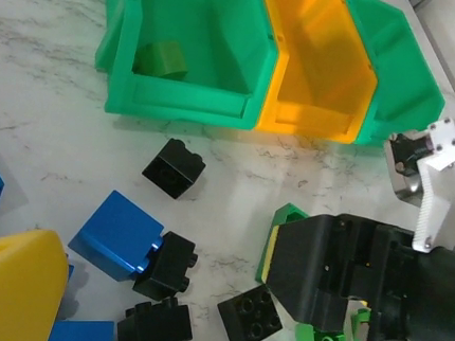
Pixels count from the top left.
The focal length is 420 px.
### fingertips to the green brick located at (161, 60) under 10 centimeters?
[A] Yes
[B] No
B

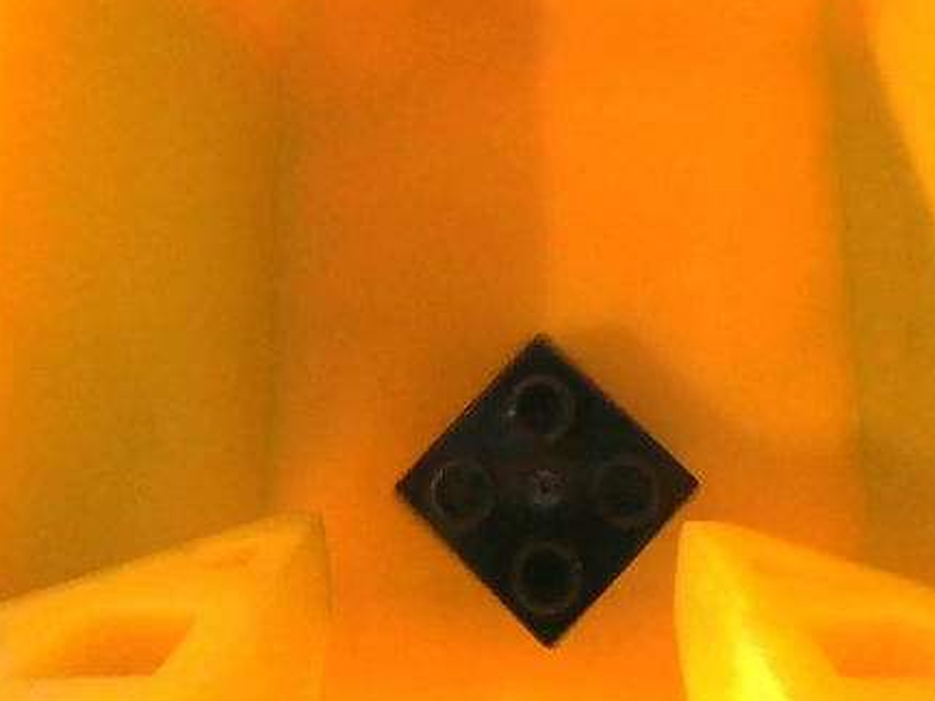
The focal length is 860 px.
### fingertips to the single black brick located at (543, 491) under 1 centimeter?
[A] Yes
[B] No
B

